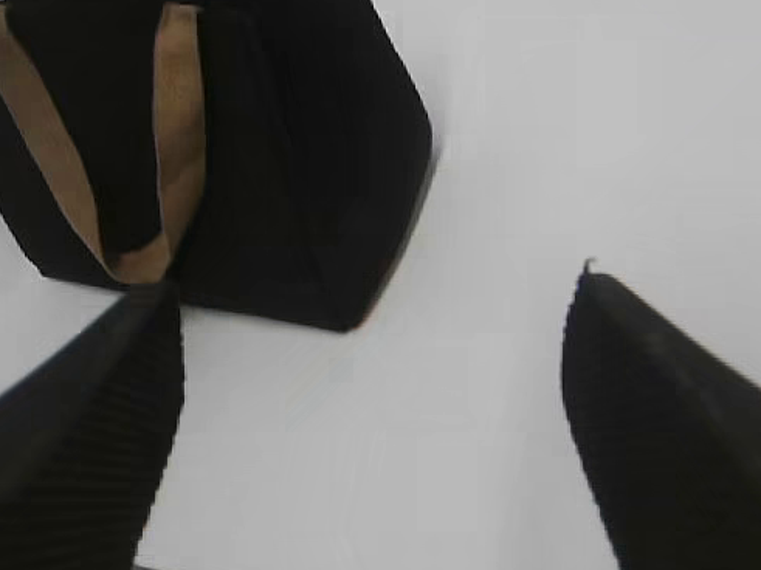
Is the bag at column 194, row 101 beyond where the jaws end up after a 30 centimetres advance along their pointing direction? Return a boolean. false
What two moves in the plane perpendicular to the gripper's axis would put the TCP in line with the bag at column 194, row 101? left by 8.0 centimetres; down by 4.1 centimetres
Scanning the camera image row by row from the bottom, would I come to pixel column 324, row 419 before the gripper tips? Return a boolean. true
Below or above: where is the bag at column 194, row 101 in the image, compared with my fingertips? above
